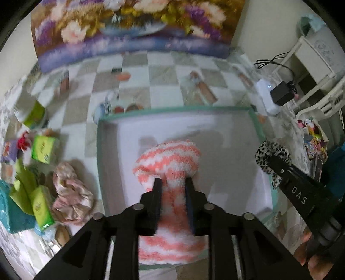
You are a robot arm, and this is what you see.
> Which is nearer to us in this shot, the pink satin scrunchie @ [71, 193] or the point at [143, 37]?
It looks like the pink satin scrunchie @ [71, 193] is nearer.
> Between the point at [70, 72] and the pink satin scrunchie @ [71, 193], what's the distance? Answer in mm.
Straight line: 308 mm.
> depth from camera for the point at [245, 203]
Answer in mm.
It's 205 mm away.
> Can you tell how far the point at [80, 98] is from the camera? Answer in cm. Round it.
Roughly 21 cm from the viewpoint.
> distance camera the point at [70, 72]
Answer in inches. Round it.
About 9 in.
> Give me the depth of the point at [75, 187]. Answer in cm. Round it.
Maybe 15 cm.
